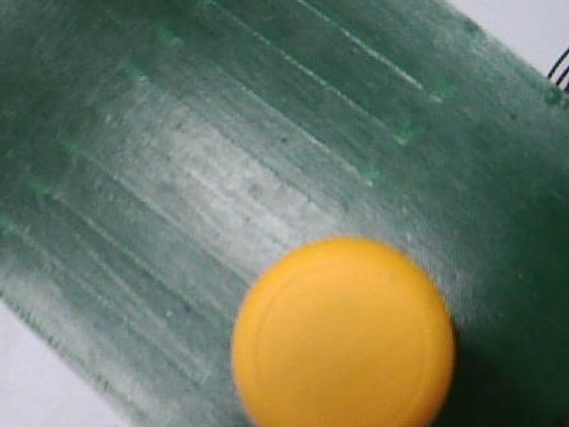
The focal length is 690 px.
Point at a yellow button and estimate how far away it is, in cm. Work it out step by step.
Pixel: (344, 337)
Opposite edges: (233, 353), (454, 353)
Size in pixels = 454 - 233 = 221 px
Real size ≈ 3.9 cm
Distance = focal length * real size / size in pixels = 690 * 3.9 / 221 = 12.2 cm
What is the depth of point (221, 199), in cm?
19.9
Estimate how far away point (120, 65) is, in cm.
20.5
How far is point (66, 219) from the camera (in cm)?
20.2
